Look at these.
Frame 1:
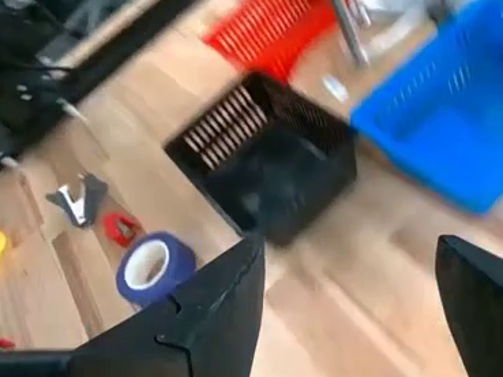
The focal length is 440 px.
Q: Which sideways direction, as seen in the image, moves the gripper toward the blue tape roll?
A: Left.
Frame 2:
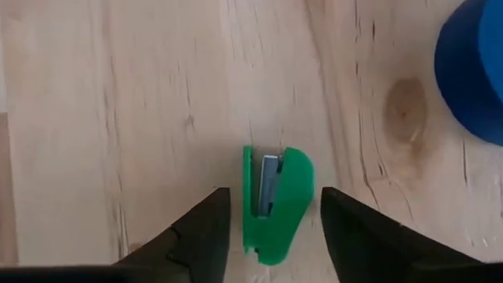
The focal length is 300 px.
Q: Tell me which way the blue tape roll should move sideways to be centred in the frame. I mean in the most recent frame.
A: Left.
